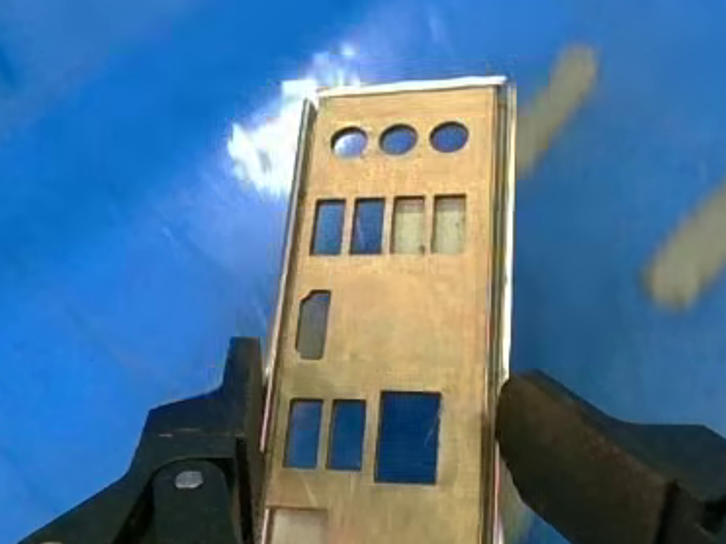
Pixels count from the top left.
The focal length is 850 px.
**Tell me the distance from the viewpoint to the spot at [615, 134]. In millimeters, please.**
It's roughly 260mm from the lens.

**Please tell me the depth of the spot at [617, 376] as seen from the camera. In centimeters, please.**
Around 22.3cm.

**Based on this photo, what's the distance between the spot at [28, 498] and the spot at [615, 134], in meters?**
Approximately 0.194m.

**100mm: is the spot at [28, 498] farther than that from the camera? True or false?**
true

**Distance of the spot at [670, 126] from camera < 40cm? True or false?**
true

